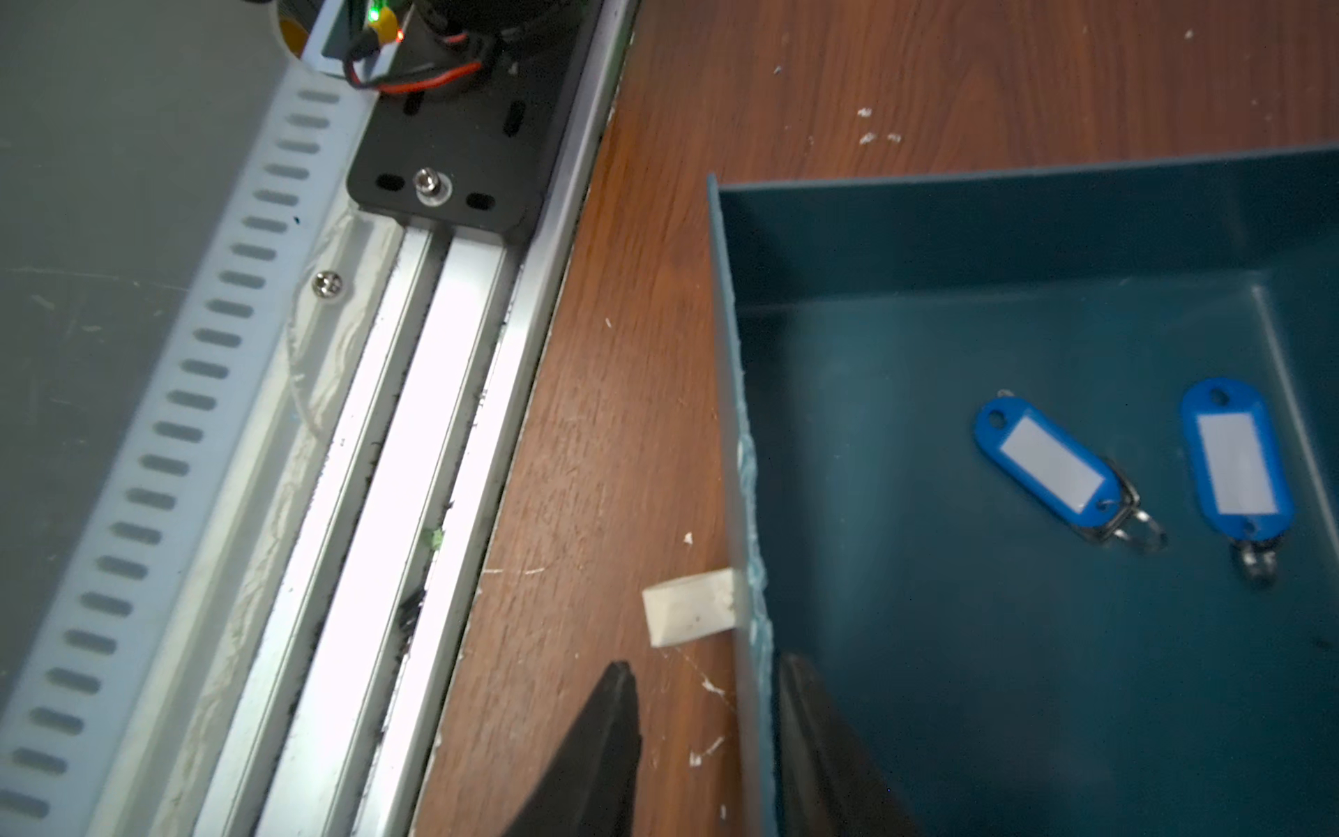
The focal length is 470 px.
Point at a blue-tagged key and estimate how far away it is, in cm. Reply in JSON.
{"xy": [1081, 486], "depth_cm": 14.3}
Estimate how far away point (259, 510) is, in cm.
16.1
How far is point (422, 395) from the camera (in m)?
0.172
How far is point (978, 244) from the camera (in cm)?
14.6
